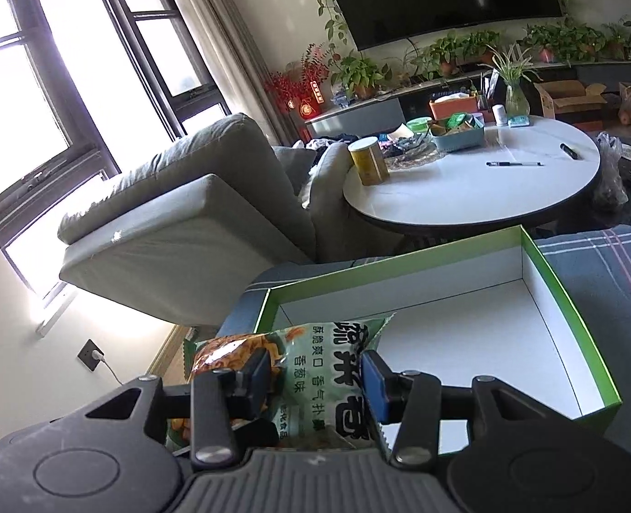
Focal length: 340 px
- the spot at pixel (294,376) camera range: 124 millimetres
- depth order the green-rimmed box @ (576,321) vs the spot at pixel (407,178) - farther: the spot at pixel (407,178)
